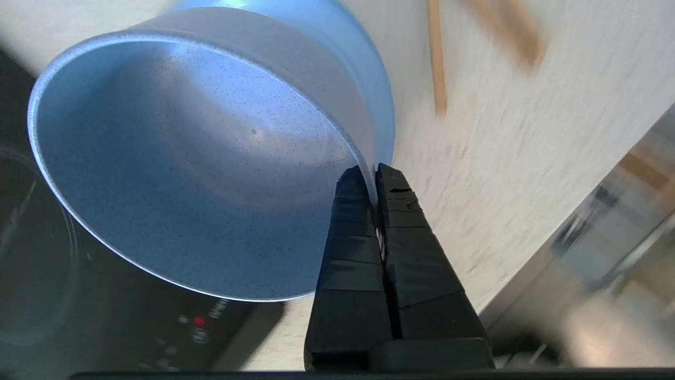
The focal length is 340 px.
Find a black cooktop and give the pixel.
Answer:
(79, 316)

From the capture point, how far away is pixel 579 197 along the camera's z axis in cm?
17.8
